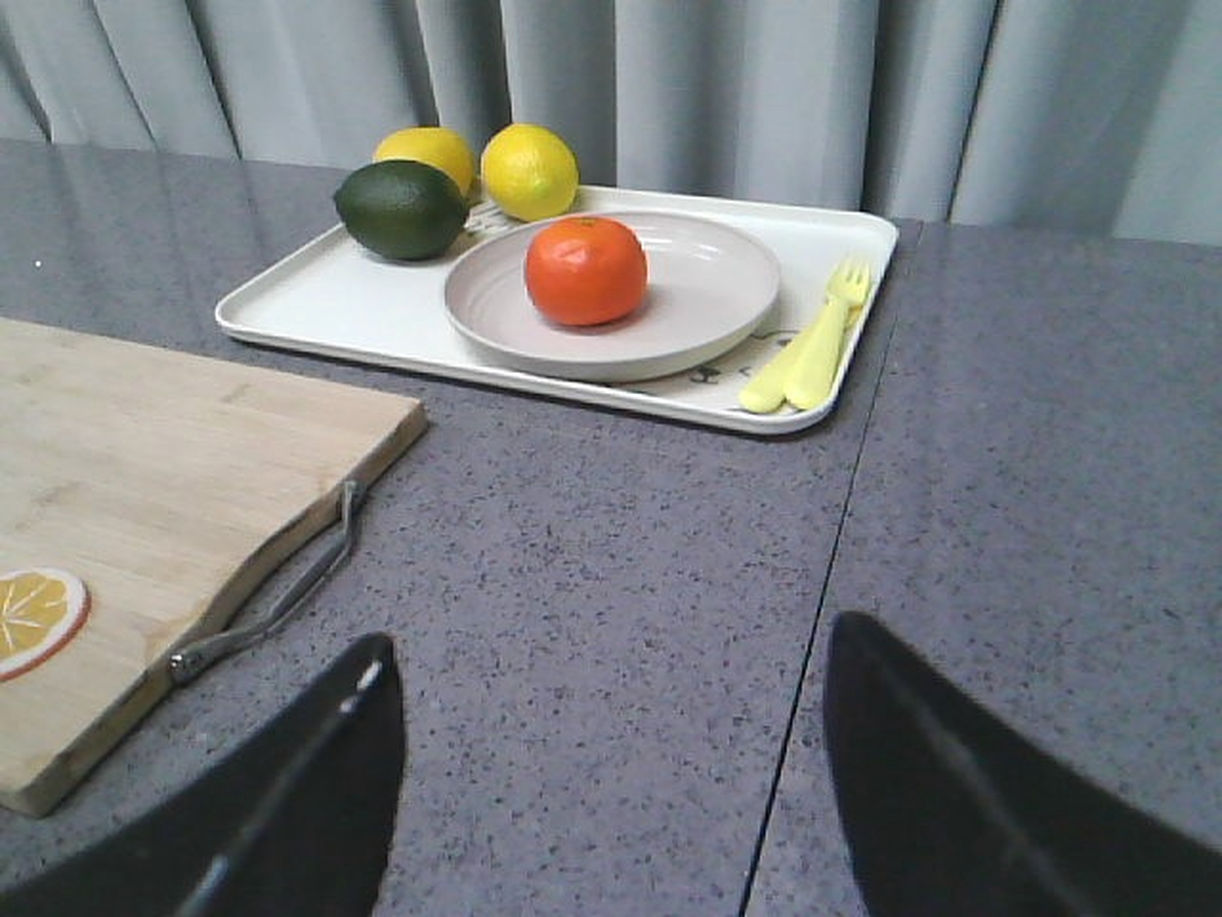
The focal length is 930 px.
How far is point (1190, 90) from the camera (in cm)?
56.6
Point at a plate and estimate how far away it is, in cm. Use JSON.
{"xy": [715, 277], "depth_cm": 59.6}
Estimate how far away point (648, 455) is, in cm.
44.8
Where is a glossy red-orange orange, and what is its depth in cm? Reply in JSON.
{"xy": [587, 268], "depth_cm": 51.6}
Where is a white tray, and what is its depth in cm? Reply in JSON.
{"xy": [333, 300], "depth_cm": 61.0}
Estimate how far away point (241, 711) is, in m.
0.336
